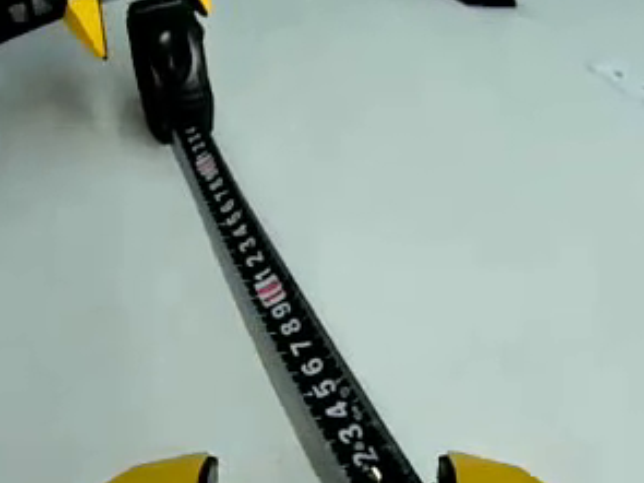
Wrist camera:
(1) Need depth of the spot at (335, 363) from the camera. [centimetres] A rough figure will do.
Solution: Approximately 17cm.
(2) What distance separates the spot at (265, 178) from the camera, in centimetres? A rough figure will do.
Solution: Approximately 25cm.
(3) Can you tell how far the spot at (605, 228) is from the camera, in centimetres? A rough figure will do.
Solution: Approximately 22cm.
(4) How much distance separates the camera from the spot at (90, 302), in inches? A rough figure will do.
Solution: Approximately 8in.
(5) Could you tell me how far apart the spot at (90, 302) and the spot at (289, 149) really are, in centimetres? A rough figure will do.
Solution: Approximately 14cm.
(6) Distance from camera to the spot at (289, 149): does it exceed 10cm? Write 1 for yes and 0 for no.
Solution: 1
